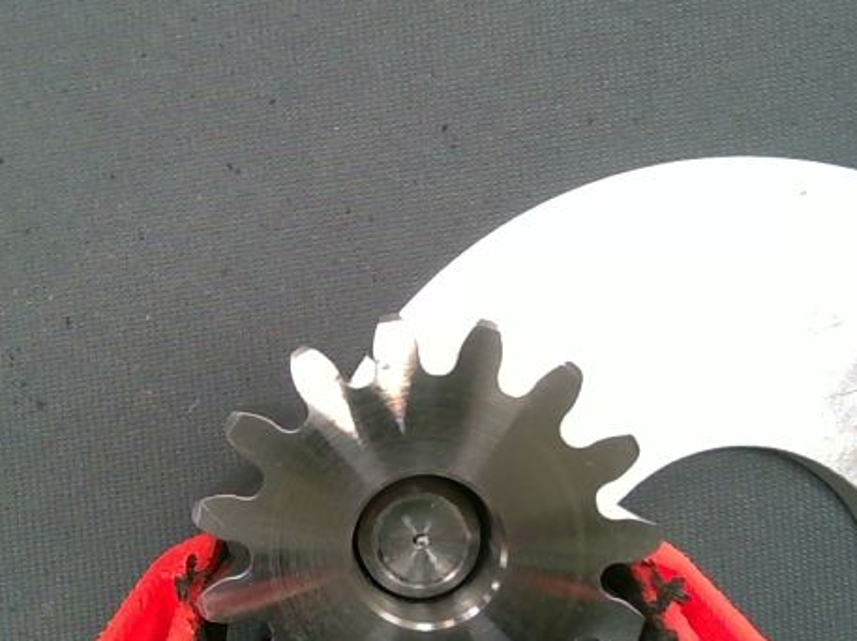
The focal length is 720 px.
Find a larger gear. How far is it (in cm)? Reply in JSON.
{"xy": [424, 557], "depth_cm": 7.7}
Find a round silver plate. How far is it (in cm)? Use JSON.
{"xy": [717, 302], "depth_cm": 10.7}
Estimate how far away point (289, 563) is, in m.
0.077
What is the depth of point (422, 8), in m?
0.114
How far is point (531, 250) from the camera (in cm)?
10.8
